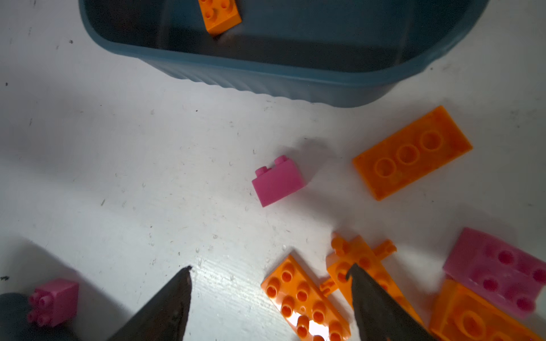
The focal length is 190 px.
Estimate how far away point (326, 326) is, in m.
0.136
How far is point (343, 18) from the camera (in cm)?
15.1
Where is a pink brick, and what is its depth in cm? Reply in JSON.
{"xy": [54, 299], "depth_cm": 18.9}
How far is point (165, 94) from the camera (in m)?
0.194
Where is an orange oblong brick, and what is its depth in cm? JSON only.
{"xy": [431, 142], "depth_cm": 12.6}
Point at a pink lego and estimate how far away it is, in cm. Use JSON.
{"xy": [279, 180], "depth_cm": 12.9}
